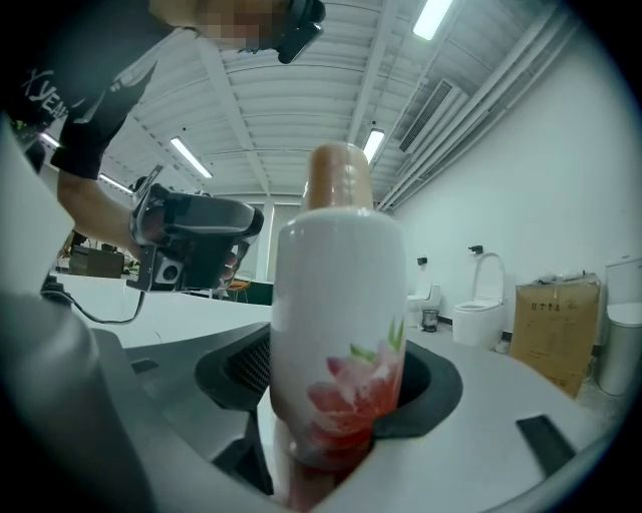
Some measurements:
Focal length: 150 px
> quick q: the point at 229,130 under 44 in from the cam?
no
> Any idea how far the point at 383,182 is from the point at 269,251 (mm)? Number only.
3602
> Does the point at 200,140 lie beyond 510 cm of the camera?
no
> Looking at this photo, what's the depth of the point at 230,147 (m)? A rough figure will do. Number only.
2.46
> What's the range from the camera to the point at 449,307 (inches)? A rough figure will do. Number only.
81
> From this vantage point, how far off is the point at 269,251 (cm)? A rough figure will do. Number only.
412
